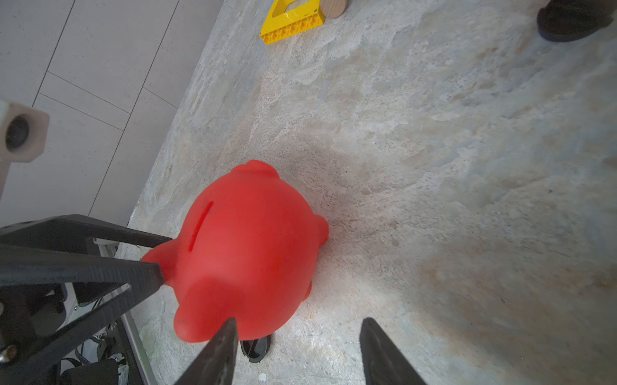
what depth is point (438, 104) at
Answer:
About 17.4 cm
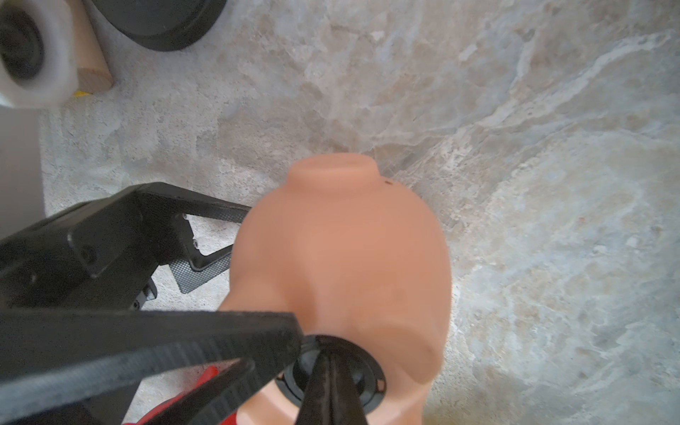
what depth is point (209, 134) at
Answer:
About 18.4 cm
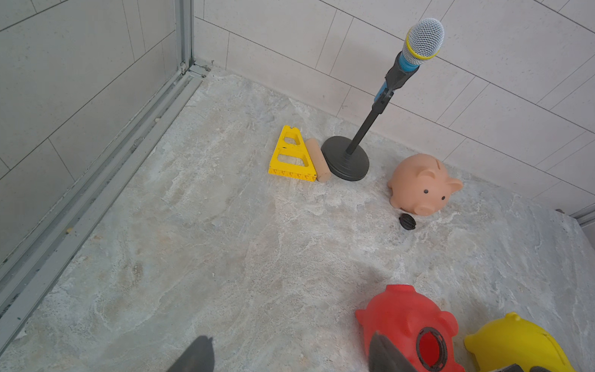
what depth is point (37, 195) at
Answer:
About 32.9 cm
